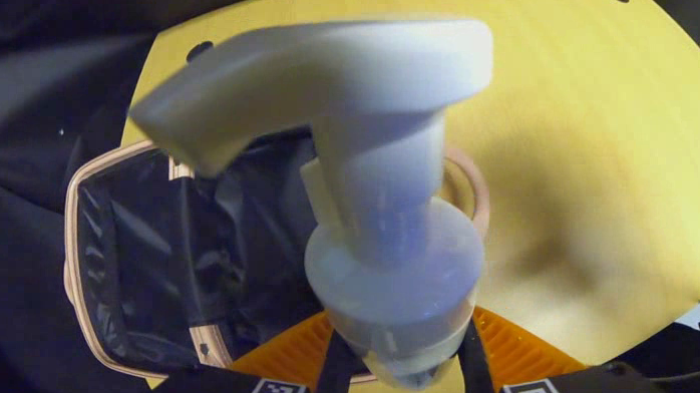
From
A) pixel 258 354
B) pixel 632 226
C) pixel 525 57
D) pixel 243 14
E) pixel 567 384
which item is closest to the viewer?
pixel 567 384

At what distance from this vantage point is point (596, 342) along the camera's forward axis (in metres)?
0.226

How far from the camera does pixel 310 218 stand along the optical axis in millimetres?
335

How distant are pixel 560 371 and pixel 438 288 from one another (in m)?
0.055

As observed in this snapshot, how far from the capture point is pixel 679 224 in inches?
9.29

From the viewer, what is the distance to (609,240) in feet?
0.844

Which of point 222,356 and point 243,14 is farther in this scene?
point 243,14

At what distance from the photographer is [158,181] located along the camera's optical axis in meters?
0.360

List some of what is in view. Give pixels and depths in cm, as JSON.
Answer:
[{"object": "tabletop", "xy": [630, 197], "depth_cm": 26.5}, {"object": "open suitcase", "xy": [168, 267], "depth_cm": 32.0}, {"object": "pump bottle", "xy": [379, 197], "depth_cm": 6.5}]

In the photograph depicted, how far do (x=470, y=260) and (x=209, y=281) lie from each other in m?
0.292

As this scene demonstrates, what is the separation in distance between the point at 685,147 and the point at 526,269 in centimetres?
32.6

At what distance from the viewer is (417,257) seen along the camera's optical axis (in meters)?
0.083

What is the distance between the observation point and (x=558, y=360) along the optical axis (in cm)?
7.9

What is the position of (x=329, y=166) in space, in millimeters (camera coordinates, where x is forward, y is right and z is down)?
(63, -4, -6)

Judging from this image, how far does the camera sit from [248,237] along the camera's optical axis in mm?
333

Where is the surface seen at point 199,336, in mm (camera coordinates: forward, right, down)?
(270, -158, 159)

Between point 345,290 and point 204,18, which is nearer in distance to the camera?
point 345,290

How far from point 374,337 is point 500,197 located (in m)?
0.257
